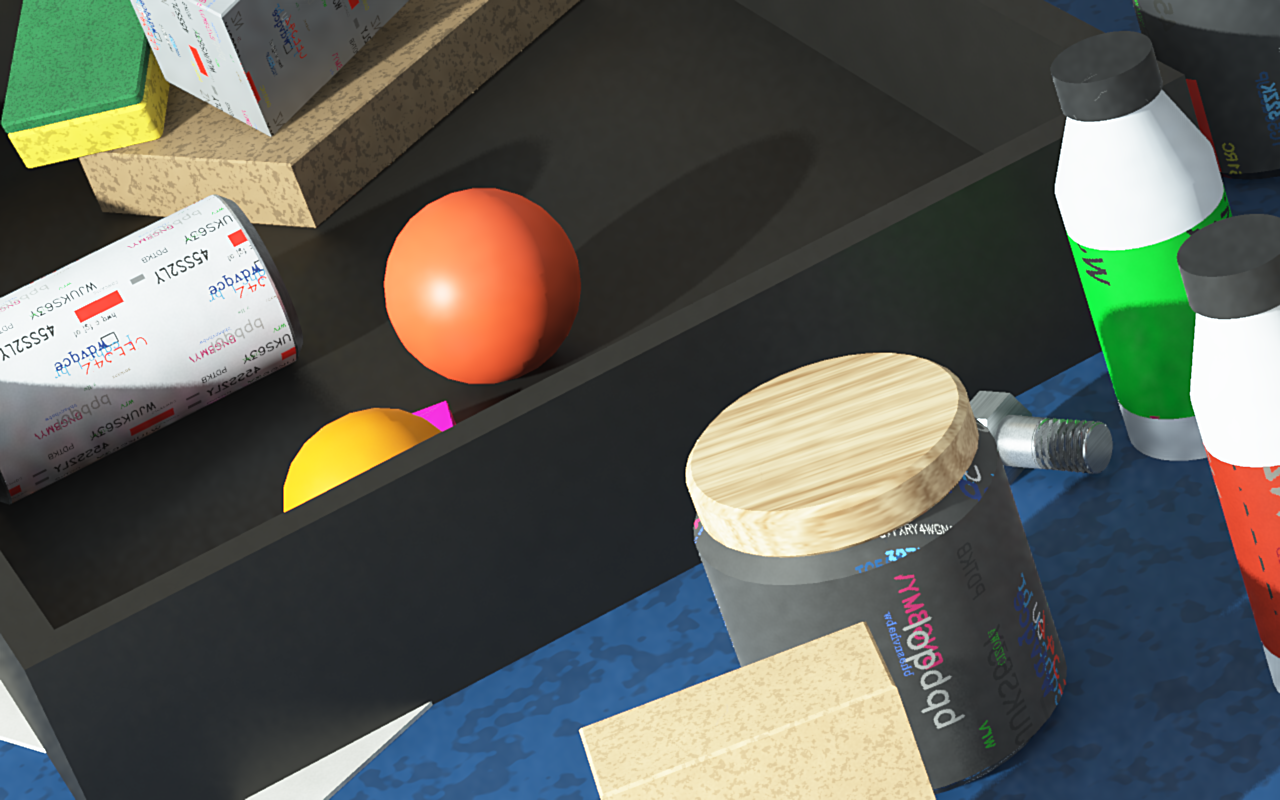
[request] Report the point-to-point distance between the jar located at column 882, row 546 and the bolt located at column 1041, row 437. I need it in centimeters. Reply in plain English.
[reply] A straight line from the jar located at column 882, row 546 to the bolt located at column 1041, row 437 would be 15.9 cm long.
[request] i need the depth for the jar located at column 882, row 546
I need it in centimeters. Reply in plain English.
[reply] The distance from the camera to the jar located at column 882, row 546 comes out to 103.1 cm.
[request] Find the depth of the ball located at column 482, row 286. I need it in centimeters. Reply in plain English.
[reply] Along the camera's viewing axis, the ball located at column 482, row 286 is 130.7 cm out.
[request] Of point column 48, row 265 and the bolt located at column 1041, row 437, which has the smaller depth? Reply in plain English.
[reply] Looking at point column 48, row 265 and the bolt located at column 1041, row 437, what sits nearer the lens is the bolt located at column 1041, row 437.
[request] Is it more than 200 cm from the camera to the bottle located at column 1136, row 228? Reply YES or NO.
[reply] NO
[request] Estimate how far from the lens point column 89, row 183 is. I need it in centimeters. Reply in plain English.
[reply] From the viewpoint of this photo, point column 89, row 183 is 160.9 cm away.
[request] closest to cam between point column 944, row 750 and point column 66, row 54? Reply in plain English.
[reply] Weighing point column 944, row 750 against point column 66, row 54 for camera distance, the nearer is point column 944, row 750.
